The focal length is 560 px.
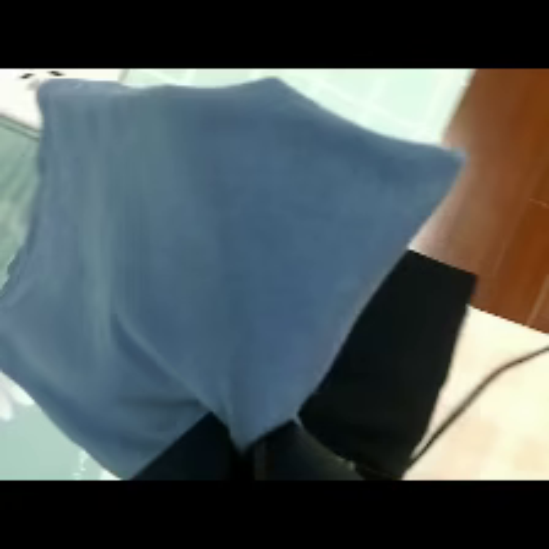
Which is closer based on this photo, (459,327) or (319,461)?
(319,461)

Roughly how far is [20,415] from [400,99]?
44.7 centimetres

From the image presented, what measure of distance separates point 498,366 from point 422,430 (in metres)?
0.100

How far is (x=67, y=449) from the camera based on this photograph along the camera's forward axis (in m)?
0.508

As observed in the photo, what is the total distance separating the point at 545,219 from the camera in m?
1.731

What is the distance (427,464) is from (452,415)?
2.10 inches

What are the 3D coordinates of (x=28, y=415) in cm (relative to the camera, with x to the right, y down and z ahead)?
(-18.8, 9.9, 50.3)

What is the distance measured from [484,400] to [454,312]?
0.095 m

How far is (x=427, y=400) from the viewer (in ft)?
1.758

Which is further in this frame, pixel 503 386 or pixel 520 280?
pixel 520 280

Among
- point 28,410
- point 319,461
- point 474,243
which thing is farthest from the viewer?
point 474,243

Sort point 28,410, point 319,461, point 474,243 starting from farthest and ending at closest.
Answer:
1. point 474,243
2. point 28,410
3. point 319,461

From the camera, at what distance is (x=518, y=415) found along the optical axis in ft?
1.818

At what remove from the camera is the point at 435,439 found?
1.795ft

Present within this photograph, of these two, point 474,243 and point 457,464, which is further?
point 474,243

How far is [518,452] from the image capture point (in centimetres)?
55.5

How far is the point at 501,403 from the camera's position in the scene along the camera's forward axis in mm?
553

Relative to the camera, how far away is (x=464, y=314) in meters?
0.539

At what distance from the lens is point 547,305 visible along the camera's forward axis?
1.736 m

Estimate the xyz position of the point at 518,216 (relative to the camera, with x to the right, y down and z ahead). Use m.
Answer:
(0.858, -0.270, 1.728)

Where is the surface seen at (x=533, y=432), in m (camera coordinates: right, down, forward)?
(0.290, 0.126, 0.555)

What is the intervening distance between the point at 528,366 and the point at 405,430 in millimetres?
140

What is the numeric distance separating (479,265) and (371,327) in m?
1.343
